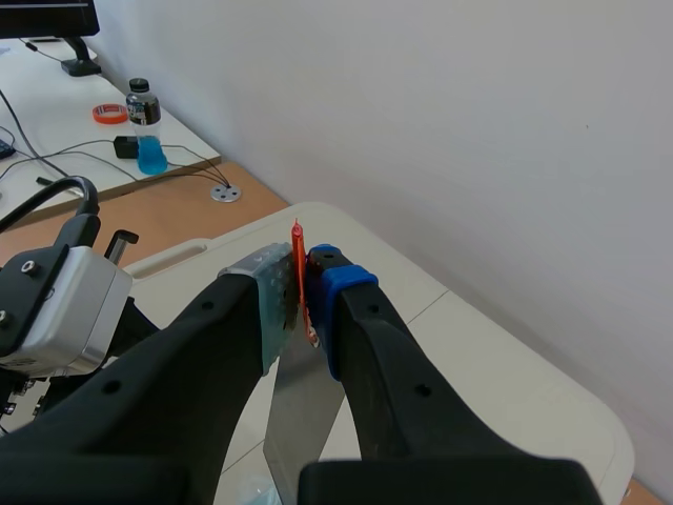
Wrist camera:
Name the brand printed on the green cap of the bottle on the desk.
The bottle's cap is black, not green.
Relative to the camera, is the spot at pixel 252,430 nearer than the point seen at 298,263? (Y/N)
N.
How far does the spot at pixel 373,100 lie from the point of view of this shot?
The spot at pixel 373,100 sits 714 millimeters from the camera.
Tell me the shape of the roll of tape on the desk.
It is ring-shaped.
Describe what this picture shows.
A black two-fingered gripper holds a thin red object above a pale table, with a white desk holding a bottle, tape and cables in the background.
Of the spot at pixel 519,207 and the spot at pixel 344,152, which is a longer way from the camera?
Between the spot at pixel 519,207 and the spot at pixel 344,152, the greater distance from the camera belongs to the spot at pixel 344,152.
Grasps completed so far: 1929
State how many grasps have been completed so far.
So far, 1929 grasps have been completed.
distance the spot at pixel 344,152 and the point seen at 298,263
The estimated distance from the point seen at 298,263 to the spot at pixel 344,152 is 718 millimeters.
